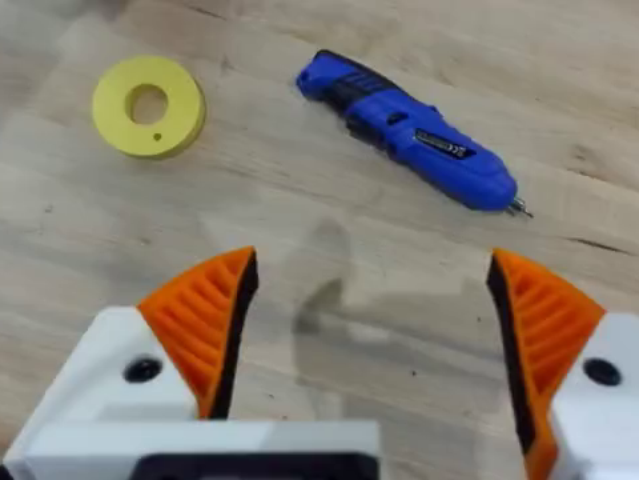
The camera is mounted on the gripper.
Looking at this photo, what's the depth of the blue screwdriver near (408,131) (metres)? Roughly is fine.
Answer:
0.39 metres
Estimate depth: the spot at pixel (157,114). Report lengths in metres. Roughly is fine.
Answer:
0.44 metres
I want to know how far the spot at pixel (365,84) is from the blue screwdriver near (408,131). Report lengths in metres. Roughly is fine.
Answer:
0.05 metres
